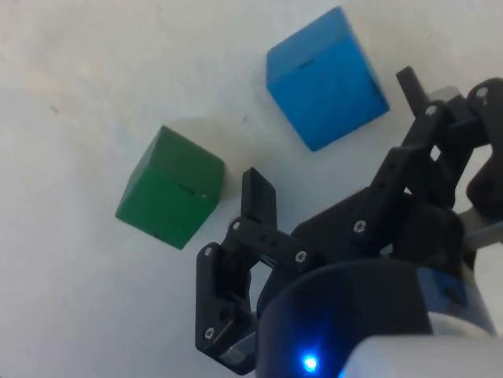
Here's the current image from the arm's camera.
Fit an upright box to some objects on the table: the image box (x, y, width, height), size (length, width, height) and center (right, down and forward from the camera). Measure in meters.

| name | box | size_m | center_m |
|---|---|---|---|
| blue cube | [266, 7, 123, 144] | [0.050, 0.049, 0.050] | [0.041, -0.064, 0.272] |
| green cube | [116, 126, 108, 123] | [0.052, 0.048, 0.051] | [-0.053, -0.004, 0.316] |

